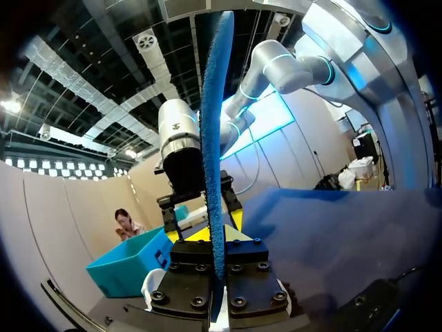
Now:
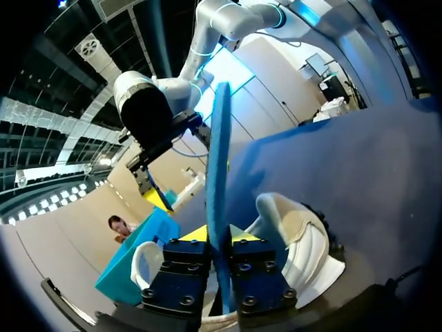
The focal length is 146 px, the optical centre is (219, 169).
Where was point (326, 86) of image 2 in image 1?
[358, 143]
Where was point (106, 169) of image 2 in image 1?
[129, 160]
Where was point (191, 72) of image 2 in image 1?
[235, 109]
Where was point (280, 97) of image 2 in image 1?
[313, 146]
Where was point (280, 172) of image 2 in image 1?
[286, 233]
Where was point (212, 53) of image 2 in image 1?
[259, 97]
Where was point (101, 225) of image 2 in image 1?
[107, 213]
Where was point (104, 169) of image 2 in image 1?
[127, 159]
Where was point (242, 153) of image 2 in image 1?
[262, 196]
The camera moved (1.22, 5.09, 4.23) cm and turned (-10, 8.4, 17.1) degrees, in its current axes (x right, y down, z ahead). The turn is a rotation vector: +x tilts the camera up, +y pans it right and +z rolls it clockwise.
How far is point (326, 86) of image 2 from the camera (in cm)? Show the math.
Match in image 1: (358, 143)
Lens distortion: too large to triangulate
Depth ~ 159.7 cm
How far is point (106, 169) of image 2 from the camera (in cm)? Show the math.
Match in image 1: (129, 160)
Lens distortion: too large to triangulate
Depth ~ 578.4 cm
